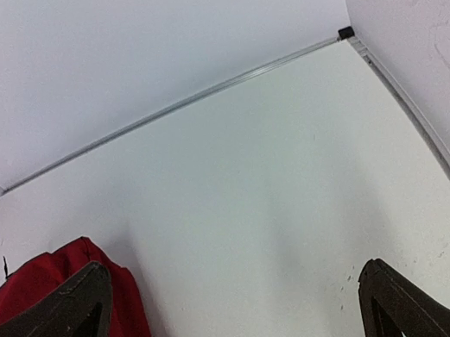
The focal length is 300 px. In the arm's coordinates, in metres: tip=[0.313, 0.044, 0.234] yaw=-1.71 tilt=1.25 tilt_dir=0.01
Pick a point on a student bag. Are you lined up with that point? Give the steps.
Student bag: pixel (38, 286)
Going straight down, the gripper lands at: (330, 325)
Offset right in the picture ≈ -0.280 m
Offset up in the picture ≈ 0.016 m
Picture right, in the arm's axes = (cos(yaw), sin(yaw)) = (cos(-1.71), sin(-1.71)) = (-0.139, -0.990)
Picture up, in the arm's axes = (-sin(yaw), cos(yaw)) = (0.990, -0.139)
Move = offset right * picture right + offset up * picture up = -0.280 * (-0.139, -0.990) + 0.016 * (0.990, -0.139) = (0.055, 0.275) m
New position = tip + move = (0.313, 0.044) + (0.055, 0.275) = (0.368, 0.319) m
Length of the move = sqrt(0.055^2 + 0.275^2) = 0.280 m
Lined up (within 0.02 m)? 0.280 >= 0.02, so no
